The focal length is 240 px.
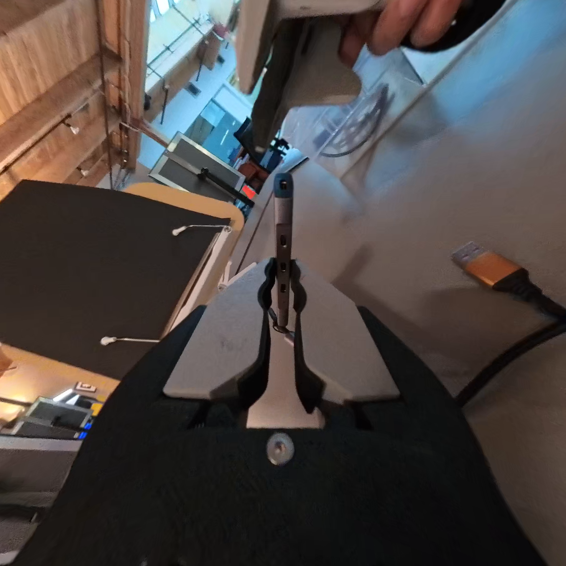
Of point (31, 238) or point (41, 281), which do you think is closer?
point (41, 281)

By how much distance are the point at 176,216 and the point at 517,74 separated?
0.438 m

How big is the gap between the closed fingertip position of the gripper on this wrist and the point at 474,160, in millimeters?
158

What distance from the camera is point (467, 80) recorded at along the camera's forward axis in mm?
221

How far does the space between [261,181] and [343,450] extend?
3040 millimetres

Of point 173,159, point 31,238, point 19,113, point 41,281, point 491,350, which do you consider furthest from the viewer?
point 19,113

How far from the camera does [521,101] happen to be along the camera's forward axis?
163 millimetres

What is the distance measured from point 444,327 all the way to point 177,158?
3.437 feet

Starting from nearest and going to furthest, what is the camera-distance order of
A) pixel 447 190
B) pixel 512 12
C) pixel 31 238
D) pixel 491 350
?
pixel 491 350
pixel 447 190
pixel 512 12
pixel 31 238

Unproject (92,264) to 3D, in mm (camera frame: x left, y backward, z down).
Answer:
(294, -367, -28)

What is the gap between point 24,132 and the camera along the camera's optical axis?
321.0 cm

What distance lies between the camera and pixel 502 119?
0.169 meters

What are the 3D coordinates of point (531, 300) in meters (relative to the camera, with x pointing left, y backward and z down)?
(-0.107, -0.102, 0.008)

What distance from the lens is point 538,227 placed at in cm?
12.1

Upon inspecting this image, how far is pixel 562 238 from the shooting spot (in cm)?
11.1

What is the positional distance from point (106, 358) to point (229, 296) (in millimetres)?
300

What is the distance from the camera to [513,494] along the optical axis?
0.287 feet

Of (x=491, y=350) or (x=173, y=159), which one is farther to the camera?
(x=173, y=159)

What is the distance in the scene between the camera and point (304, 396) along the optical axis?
7.7cm

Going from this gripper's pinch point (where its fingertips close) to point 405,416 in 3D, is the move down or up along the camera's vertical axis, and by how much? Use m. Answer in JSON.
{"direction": "down", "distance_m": 0.048}

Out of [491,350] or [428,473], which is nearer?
[428,473]

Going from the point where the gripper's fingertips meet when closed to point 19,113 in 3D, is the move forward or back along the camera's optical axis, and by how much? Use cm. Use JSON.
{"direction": "forward", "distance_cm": 307.1}

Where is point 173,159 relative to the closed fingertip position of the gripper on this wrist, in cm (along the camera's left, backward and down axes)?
(41.5, -74.8, -45.2)

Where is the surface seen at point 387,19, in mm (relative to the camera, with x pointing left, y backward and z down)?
(-62, -140, -156)

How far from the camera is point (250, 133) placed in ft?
8.444

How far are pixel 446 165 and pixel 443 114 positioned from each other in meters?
0.075

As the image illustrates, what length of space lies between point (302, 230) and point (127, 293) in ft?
0.904
